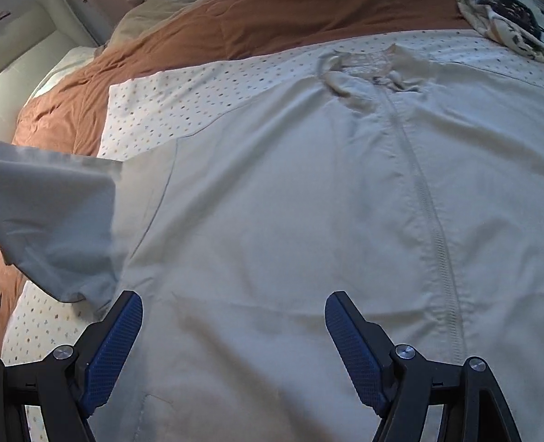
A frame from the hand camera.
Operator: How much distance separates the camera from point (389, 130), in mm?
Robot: Looks like 302 millimeters.
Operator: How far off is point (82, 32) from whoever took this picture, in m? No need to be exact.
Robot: 0.95 meters, roughly.
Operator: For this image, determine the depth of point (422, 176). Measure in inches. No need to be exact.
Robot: Approximately 10 inches.
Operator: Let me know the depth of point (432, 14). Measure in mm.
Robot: 441 millimeters or so.
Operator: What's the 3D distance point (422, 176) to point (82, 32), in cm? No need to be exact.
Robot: Straight line: 153 centimeters.
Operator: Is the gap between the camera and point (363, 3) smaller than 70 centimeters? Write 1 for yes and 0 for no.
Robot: 1
